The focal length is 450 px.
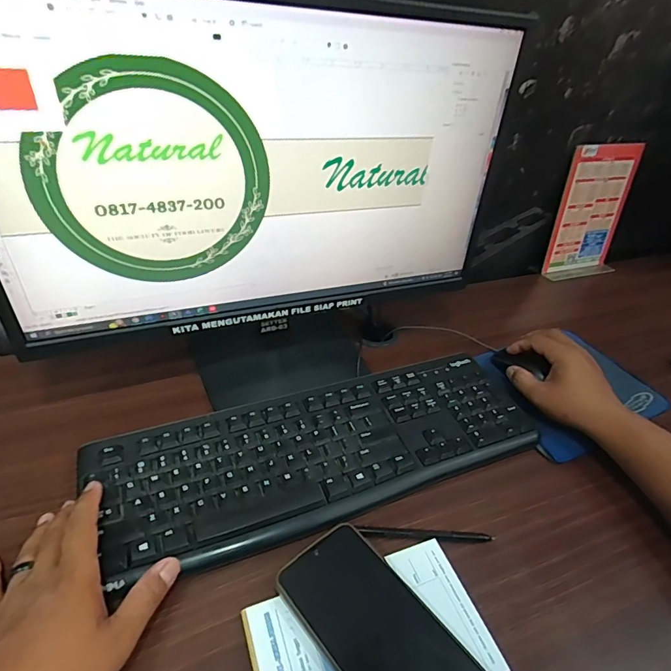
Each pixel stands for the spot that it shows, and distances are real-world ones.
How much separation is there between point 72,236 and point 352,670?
1.301ft

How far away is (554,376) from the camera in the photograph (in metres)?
0.49

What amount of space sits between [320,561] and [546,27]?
660 mm

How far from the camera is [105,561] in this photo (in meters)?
0.34

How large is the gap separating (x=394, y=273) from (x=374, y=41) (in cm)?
23.2

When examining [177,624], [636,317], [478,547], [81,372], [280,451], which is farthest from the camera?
[636,317]

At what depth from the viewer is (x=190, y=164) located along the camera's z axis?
0.39 metres

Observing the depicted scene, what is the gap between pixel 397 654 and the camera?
0.30 metres

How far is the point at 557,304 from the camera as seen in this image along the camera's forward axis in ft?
2.58

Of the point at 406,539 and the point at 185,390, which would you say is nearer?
the point at 406,539

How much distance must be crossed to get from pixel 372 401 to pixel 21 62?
393 millimetres

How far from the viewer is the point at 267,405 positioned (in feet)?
1.55

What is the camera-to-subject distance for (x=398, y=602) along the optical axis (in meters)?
0.33

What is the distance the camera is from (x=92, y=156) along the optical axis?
0.36 metres

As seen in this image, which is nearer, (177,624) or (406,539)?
(177,624)

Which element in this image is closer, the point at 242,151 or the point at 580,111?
the point at 242,151

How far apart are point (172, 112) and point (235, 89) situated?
5.3 centimetres

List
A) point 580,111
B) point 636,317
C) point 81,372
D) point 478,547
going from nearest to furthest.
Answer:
point 478,547, point 81,372, point 580,111, point 636,317

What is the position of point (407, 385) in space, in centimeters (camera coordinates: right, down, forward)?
(8.3, 5.8, 51.3)

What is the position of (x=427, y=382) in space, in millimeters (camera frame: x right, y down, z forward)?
(107, 55, 519)

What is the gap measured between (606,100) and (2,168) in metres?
0.75

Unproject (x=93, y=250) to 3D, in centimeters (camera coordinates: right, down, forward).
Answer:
(-20.7, -7.1, 40.2)

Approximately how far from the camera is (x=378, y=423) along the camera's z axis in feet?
1.52
